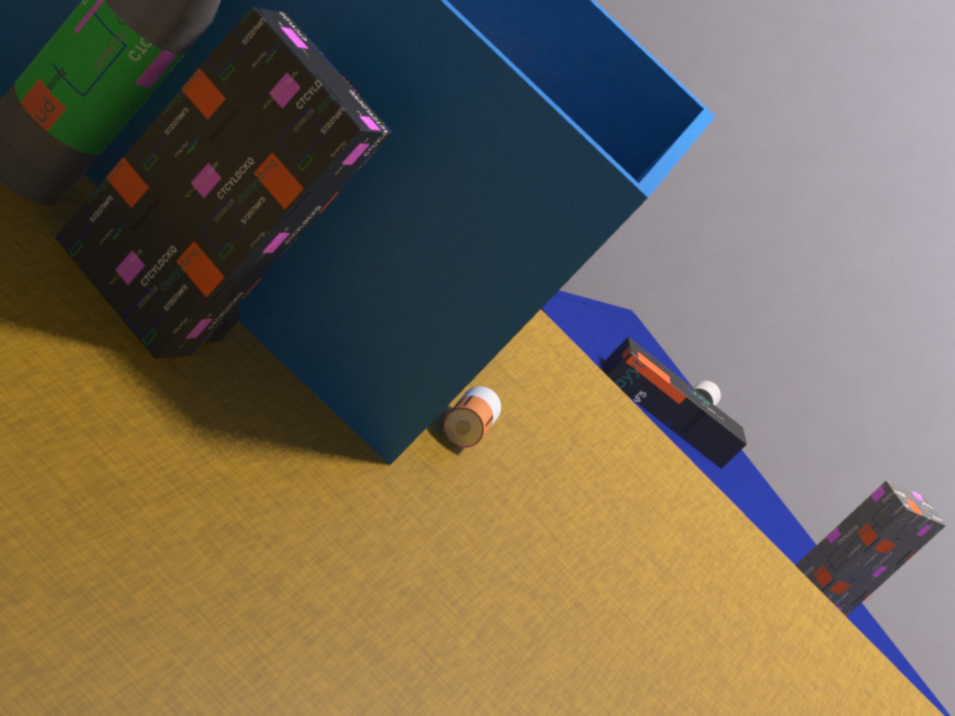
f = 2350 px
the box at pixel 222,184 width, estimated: 0.10 m
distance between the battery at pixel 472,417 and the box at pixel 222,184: 0.28 m
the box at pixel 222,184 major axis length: 0.18 m
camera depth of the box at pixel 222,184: 1.23 m
